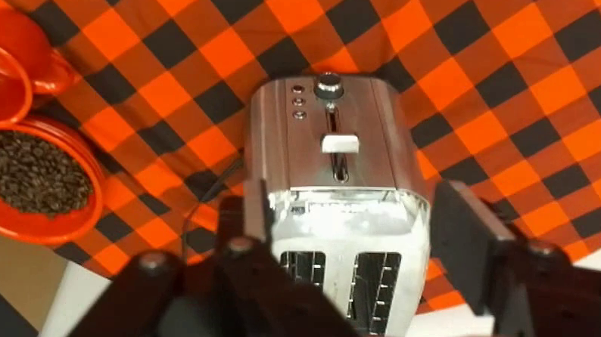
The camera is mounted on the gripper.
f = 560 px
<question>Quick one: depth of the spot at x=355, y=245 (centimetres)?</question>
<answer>43.1 centimetres</answer>
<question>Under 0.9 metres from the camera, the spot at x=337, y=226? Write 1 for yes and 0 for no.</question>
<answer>1</answer>
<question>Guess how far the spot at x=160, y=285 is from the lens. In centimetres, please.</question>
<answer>10.8 centimetres</answer>
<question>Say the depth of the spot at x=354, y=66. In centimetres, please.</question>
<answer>54.9 centimetres</answer>
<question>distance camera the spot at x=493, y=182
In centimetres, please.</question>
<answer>64.6 centimetres</answer>
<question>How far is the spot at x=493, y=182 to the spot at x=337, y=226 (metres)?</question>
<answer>0.289 metres</answer>
